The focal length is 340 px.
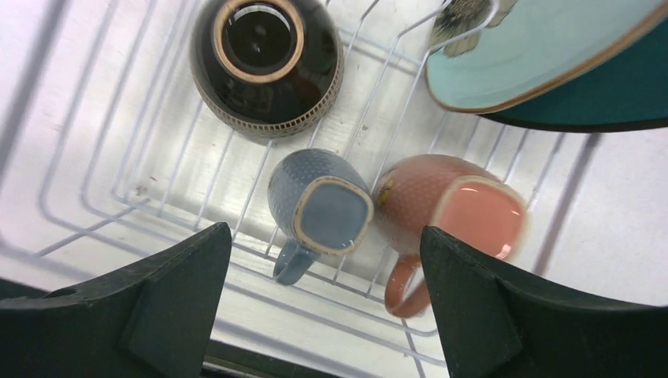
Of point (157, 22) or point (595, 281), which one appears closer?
point (157, 22)

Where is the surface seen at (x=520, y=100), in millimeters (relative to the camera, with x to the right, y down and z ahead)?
(93, -43, 166)

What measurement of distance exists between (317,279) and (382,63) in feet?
0.652

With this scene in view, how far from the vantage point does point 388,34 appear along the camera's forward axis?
0.961ft

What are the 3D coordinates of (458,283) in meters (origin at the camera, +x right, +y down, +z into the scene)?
(0.039, 0.029, 0.105)

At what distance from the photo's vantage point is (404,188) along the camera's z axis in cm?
21.1

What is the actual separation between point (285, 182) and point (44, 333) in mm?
162

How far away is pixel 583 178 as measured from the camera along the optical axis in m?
0.314

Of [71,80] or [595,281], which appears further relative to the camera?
[595,281]

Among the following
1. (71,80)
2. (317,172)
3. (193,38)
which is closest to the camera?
(317,172)

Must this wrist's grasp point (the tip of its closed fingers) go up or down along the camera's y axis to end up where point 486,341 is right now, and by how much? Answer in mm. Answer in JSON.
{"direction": "down", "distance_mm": 21}

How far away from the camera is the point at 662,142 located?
1.035 feet

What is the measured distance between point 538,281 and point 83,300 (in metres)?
0.102

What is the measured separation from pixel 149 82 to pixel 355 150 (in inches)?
7.22

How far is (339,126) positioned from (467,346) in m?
0.224

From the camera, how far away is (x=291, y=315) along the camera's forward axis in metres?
0.311

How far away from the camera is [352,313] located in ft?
1.026

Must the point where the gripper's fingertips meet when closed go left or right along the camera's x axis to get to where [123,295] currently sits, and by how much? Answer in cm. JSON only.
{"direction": "left", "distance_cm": 4.2}

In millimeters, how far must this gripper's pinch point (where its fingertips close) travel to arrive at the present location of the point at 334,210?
41

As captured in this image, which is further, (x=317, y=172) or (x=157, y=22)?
(x=157, y=22)

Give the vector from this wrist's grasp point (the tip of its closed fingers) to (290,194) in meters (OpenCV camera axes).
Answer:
(-0.020, -0.015, 0.046)

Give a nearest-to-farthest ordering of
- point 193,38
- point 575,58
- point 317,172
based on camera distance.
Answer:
point 575,58
point 317,172
point 193,38

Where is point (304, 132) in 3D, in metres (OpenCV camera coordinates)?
(-0.023, -0.048, 0.296)

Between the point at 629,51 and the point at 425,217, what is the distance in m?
0.122

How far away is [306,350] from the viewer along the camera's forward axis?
1.033 feet

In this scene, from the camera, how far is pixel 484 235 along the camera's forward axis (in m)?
0.176

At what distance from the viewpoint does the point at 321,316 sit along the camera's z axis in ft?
1.024
